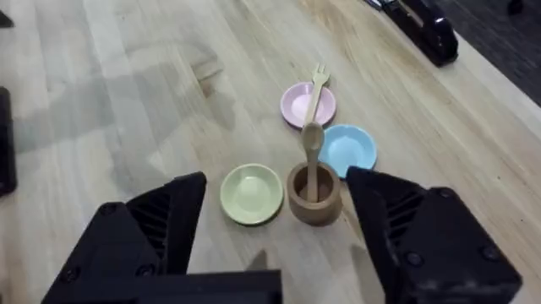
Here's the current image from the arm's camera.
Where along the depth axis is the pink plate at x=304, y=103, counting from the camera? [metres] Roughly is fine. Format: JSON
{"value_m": 0.45}
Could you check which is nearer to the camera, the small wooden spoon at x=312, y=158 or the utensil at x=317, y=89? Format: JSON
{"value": "small wooden spoon"}
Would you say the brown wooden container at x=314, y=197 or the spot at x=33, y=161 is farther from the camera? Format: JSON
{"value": "spot at x=33, y=161"}
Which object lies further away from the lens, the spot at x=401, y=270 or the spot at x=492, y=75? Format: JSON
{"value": "spot at x=492, y=75"}
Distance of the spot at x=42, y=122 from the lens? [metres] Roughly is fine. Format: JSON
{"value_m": 0.48}
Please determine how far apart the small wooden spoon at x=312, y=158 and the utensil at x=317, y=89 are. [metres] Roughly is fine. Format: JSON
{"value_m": 0.15}
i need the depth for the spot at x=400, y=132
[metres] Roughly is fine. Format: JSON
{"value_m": 0.42}
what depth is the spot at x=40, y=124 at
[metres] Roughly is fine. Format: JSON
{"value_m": 0.48}
